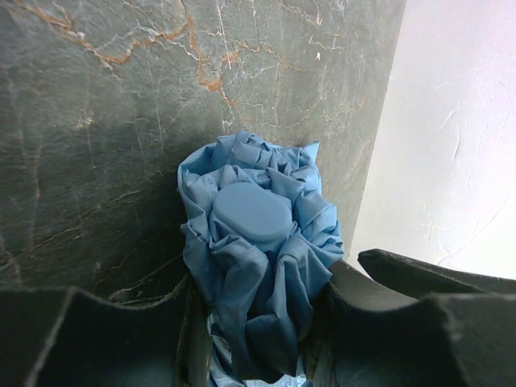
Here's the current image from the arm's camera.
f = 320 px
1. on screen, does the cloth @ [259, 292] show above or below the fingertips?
Below.
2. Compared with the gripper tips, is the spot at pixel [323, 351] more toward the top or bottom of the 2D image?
Bottom.
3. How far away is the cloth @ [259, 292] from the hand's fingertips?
7.2 cm.
